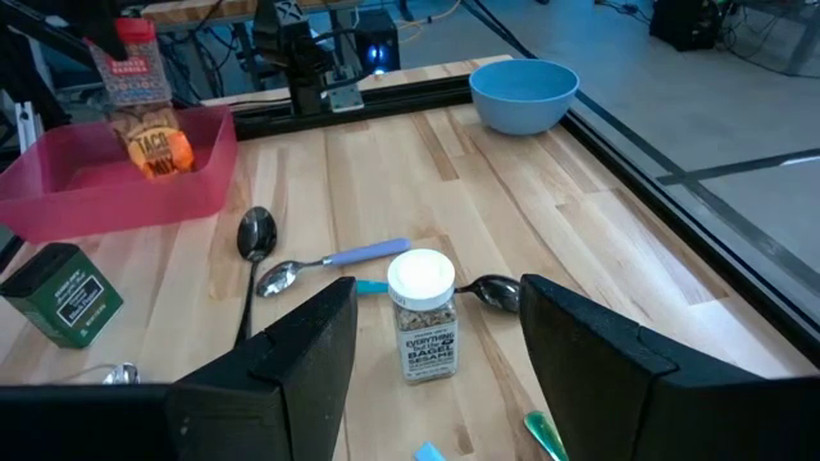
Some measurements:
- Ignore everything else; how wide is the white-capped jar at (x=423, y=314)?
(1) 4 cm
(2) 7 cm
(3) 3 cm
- (1)
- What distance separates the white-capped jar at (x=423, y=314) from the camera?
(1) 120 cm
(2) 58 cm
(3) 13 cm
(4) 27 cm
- (4)
